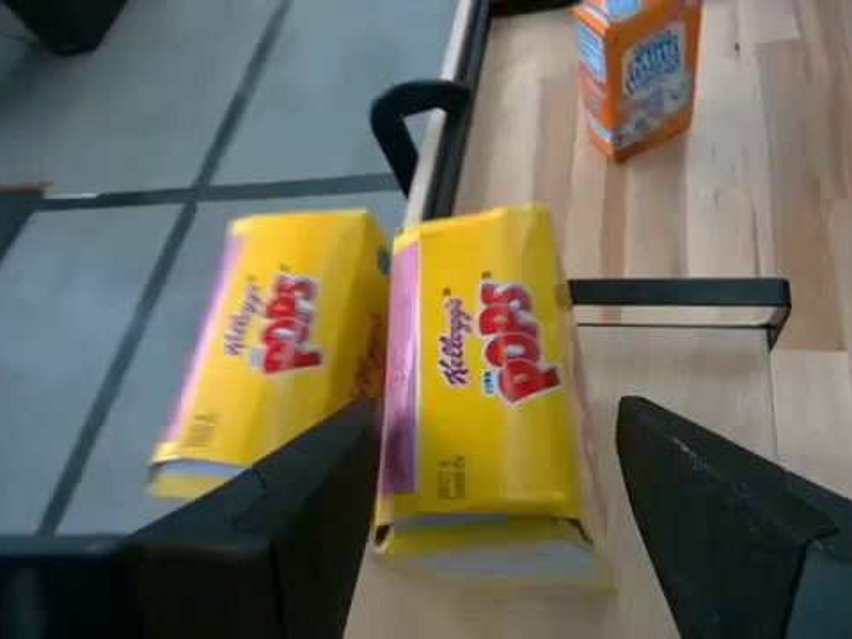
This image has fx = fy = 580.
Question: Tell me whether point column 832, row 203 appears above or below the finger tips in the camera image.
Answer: In the camera image, point column 832, row 203 is above the finger tips.

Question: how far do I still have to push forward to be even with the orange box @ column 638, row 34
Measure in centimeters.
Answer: I'd say 32.6 cm.

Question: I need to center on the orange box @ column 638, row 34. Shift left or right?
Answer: Looks like right.

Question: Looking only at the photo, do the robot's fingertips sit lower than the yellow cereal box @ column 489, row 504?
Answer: No.

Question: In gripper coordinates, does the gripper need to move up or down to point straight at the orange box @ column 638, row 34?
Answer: The gripper should go up.

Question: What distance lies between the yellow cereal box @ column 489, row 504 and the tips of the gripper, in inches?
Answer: 0.7 in.

